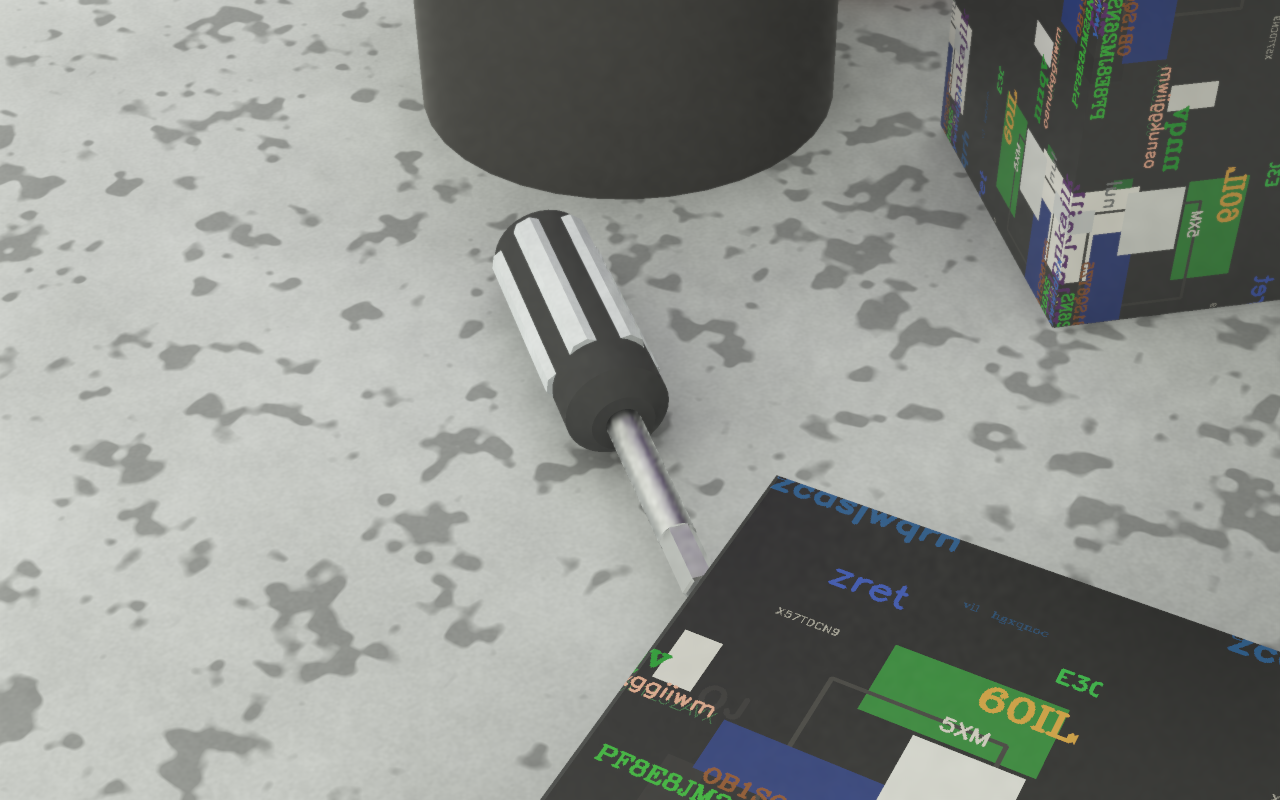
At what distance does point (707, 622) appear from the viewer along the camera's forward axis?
21.8cm

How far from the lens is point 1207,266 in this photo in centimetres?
30.0

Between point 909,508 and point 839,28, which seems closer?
point 909,508

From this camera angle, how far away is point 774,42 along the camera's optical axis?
32.3cm

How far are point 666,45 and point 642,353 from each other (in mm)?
62

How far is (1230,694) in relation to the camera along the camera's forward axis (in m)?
0.21

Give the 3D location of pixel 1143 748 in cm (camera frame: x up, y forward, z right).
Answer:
(-3.6, 20.3, 5.3)

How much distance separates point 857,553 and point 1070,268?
88 millimetres

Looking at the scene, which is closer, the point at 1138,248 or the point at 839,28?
the point at 1138,248

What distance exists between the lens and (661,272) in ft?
1.04

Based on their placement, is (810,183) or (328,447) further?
(810,183)

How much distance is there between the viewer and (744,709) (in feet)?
0.68

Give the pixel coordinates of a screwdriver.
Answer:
(596,365)

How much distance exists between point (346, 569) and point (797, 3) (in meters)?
0.12

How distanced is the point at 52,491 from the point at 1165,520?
15.7 cm

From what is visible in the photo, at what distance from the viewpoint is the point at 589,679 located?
249 millimetres

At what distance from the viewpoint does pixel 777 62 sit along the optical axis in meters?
0.33

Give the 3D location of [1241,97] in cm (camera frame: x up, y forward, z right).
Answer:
(4.4, 28.0, 8.7)
